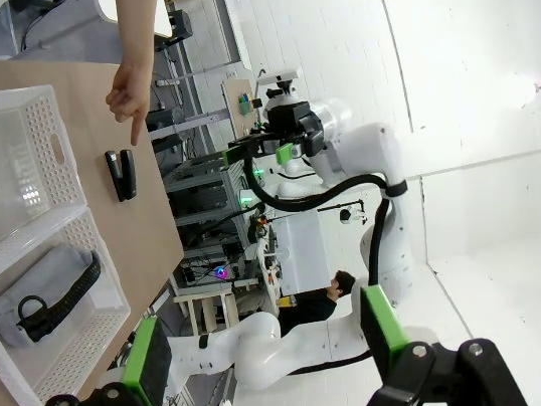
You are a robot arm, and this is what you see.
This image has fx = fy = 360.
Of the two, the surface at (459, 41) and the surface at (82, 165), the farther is the surface at (459, 41).
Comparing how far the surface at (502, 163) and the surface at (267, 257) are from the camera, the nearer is the surface at (267, 257).
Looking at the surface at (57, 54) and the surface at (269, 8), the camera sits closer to the surface at (57, 54).
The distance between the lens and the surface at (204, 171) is 274 cm.
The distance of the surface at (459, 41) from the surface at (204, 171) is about 318 cm.
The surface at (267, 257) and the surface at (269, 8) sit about 274 cm from each other.
